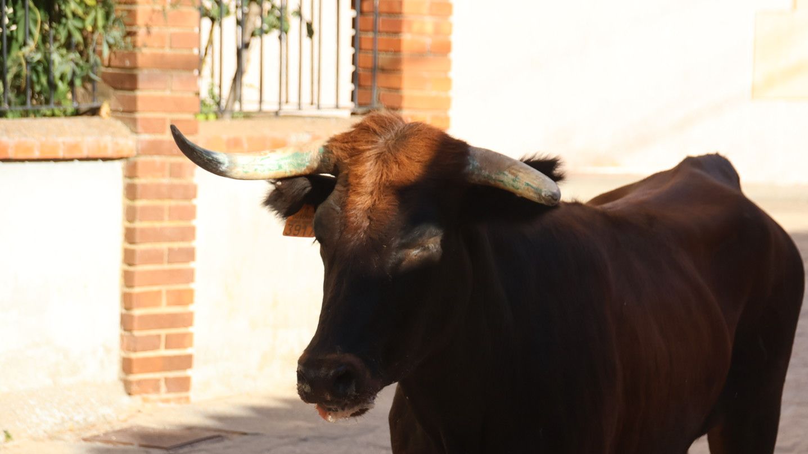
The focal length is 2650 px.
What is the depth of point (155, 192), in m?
14.120
